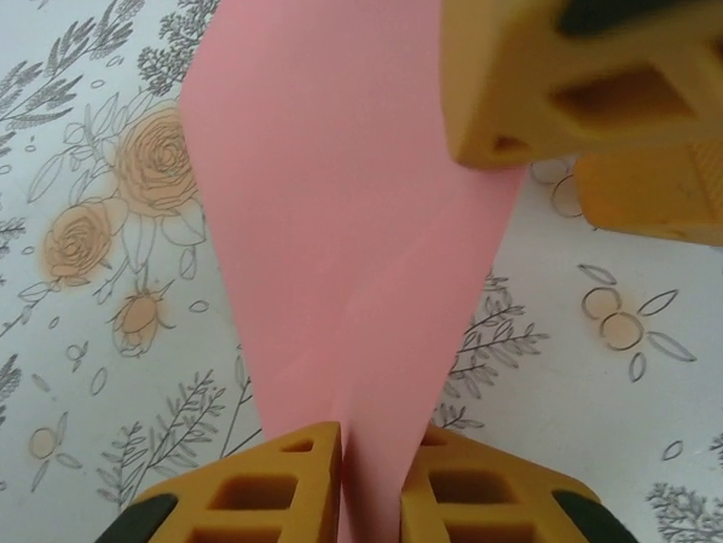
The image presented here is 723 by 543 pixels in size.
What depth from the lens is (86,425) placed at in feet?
0.472

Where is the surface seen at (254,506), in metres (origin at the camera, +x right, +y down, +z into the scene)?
(-0.017, 0.036, 0.074)

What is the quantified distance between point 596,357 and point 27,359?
0.172m

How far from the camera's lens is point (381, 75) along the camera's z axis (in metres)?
0.107

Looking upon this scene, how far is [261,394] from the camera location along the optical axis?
13.3 centimetres

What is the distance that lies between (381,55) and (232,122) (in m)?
0.057

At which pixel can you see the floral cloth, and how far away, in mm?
(82,242), 159 mm

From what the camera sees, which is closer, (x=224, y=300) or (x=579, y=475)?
(x=579, y=475)

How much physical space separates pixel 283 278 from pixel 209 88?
71 mm

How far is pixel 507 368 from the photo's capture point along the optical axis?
122mm

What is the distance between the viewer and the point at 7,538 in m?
0.142

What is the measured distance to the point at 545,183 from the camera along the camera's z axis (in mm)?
130

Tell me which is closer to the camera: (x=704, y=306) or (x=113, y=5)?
(x=704, y=306)

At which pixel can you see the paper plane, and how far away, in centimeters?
(336, 192), 11.7 centimeters

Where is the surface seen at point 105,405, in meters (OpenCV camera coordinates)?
(-0.078, 0.041, 0.144)

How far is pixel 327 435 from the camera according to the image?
0.272 ft

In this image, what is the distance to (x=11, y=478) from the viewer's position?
0.478 ft

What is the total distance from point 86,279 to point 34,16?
0.393ft

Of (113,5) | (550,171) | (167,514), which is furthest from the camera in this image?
(113,5)
